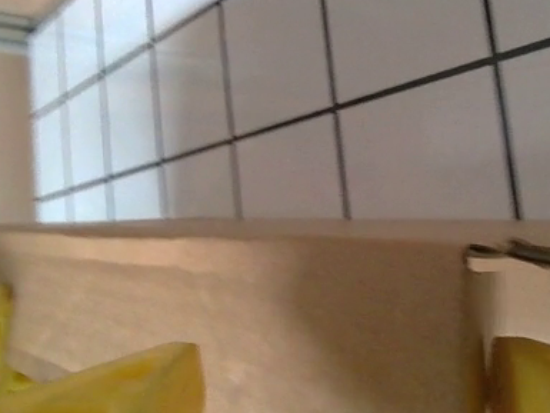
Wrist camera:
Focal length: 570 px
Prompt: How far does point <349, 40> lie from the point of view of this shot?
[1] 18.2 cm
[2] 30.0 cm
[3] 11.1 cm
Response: 2

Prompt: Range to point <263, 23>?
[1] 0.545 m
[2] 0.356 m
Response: 2

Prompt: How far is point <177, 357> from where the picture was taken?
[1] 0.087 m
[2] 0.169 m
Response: 1

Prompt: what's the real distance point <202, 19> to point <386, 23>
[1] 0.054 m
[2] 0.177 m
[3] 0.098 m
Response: 2

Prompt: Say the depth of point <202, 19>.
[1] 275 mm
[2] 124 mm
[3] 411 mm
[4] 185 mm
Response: 3

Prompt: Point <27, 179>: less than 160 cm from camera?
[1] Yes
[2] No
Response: 1

